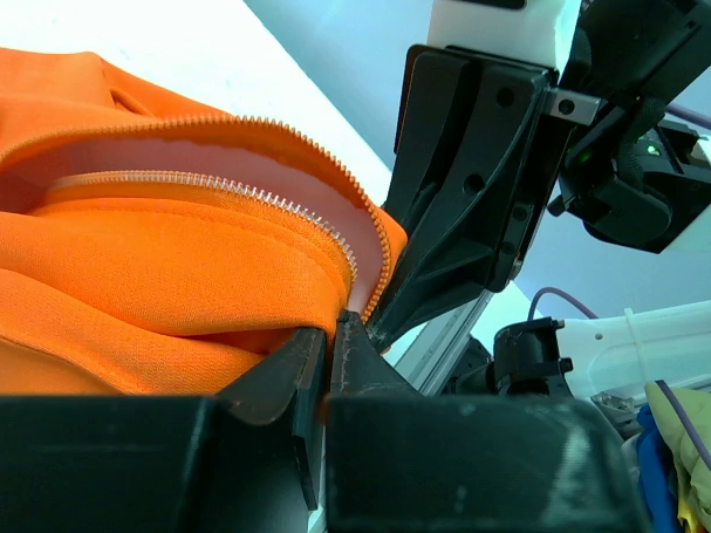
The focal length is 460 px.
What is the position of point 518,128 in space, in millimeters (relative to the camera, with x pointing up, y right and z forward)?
(51, 60, 170)

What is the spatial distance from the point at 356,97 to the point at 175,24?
0.291m

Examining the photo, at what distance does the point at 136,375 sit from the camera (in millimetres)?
119

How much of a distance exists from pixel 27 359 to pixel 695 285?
2.509 ft

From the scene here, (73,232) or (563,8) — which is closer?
(73,232)

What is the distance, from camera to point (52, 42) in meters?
0.464

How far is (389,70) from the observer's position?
2.343 feet

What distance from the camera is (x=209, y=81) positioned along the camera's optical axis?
1.905 ft

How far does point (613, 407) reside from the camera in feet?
2.346

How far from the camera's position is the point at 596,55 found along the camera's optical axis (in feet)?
0.720

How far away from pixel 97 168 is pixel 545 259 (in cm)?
69.9

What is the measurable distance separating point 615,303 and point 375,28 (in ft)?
1.834

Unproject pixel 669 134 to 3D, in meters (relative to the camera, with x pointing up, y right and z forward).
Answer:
(0.082, 0.195, 0.285)

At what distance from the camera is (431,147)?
184 mm

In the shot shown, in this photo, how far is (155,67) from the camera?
0.535 metres

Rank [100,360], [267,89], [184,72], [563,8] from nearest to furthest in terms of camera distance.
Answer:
1. [100,360]
2. [563,8]
3. [184,72]
4. [267,89]

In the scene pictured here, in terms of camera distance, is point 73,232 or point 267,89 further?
point 267,89

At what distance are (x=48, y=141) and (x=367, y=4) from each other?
661 millimetres

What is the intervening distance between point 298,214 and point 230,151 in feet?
0.097

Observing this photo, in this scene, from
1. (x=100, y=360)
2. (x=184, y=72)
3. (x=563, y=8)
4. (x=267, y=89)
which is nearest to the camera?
(x=100, y=360)

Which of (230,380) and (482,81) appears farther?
(482,81)

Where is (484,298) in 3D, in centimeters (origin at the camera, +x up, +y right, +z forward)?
(-4.8, 19.5, 69.9)

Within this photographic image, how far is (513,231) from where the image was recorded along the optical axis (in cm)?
20.6
